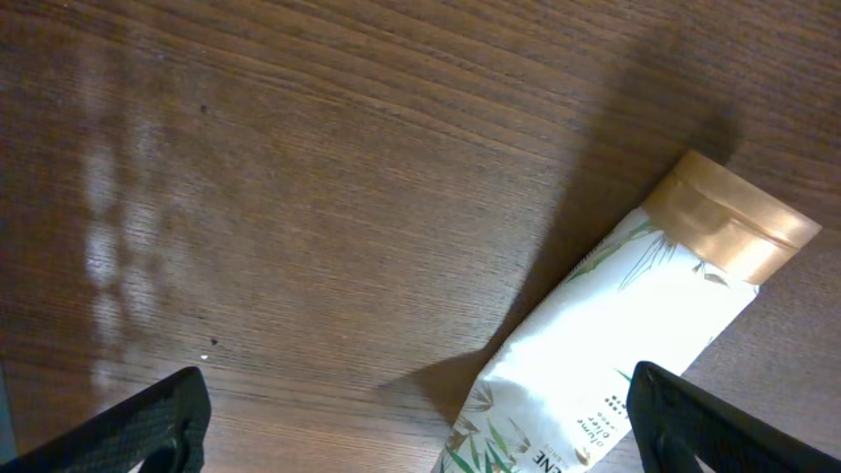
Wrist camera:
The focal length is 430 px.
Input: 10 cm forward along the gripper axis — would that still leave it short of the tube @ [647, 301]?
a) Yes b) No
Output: b) No
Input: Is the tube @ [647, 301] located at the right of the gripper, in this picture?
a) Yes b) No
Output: a) Yes
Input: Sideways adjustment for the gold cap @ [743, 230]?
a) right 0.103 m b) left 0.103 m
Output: a) right 0.103 m
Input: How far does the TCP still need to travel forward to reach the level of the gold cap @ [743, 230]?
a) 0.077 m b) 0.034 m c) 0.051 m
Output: c) 0.051 m
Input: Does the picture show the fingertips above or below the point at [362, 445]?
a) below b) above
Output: b) above
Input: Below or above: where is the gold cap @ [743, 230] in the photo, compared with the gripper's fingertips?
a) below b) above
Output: b) above
